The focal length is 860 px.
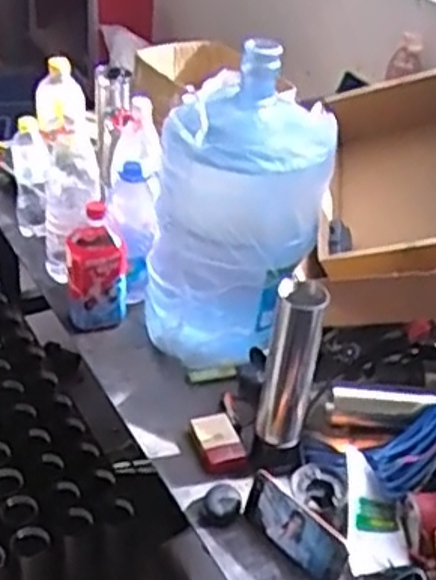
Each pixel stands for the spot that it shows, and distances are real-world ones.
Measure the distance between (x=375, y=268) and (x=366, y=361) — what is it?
0.15 metres

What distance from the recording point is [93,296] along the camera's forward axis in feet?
4.60

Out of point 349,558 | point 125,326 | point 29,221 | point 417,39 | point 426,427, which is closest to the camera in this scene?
point 349,558

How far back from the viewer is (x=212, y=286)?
1.36 meters

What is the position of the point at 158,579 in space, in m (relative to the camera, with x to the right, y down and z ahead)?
(-0.120, 0.589, 1.738)

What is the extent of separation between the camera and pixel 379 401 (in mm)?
1230

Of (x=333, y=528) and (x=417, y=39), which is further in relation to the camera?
(x=417, y=39)

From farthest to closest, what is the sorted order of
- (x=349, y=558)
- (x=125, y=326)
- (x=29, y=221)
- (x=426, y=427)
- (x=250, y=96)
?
(x=29, y=221) > (x=125, y=326) > (x=250, y=96) > (x=426, y=427) > (x=349, y=558)

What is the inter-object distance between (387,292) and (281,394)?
0.698 ft

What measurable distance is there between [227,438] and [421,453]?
0.920ft

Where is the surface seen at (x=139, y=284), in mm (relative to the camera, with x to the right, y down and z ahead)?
(-139, -9, 1526)

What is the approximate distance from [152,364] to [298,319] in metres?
0.38

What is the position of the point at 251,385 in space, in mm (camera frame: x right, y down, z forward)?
(55, 154, 1376)

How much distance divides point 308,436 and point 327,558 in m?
0.20

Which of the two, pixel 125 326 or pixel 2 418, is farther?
pixel 2 418

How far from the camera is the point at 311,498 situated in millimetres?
1126

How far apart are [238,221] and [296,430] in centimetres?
32.4

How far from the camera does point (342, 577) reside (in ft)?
3.51

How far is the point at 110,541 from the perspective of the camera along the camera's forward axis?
1820 mm

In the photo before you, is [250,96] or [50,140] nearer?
[250,96]

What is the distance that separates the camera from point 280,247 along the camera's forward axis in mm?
1349

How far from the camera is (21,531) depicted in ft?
4.97

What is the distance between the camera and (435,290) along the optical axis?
1.21m
